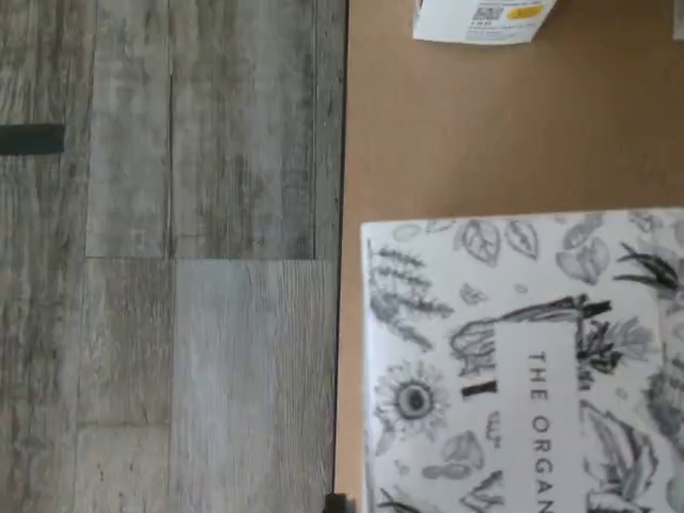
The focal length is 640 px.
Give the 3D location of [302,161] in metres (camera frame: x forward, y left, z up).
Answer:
(0.390, 0.029, 0.064)

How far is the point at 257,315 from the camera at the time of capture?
0.381 m

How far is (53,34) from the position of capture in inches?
15.57

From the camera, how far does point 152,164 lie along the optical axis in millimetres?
388

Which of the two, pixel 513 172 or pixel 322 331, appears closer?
pixel 513 172

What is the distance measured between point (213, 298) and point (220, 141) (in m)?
0.095

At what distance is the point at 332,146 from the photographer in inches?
15.39

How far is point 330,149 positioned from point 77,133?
0.499 feet

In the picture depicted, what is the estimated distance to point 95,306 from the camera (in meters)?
0.380

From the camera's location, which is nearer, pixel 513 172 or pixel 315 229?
pixel 513 172

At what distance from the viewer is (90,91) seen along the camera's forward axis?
39.2 centimetres

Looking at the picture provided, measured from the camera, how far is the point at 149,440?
37.3cm

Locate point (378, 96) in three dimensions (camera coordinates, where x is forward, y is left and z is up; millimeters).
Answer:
(317, -14, 84)

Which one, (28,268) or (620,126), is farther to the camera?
(28,268)

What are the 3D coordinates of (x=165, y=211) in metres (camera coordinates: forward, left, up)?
(0.386, 0.111, 0.034)

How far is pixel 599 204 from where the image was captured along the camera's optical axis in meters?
0.311

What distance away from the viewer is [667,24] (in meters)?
0.318

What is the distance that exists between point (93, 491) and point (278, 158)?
22.0cm

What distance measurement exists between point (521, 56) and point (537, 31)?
0.047 ft

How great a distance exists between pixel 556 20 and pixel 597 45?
24mm

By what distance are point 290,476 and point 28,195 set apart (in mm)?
227
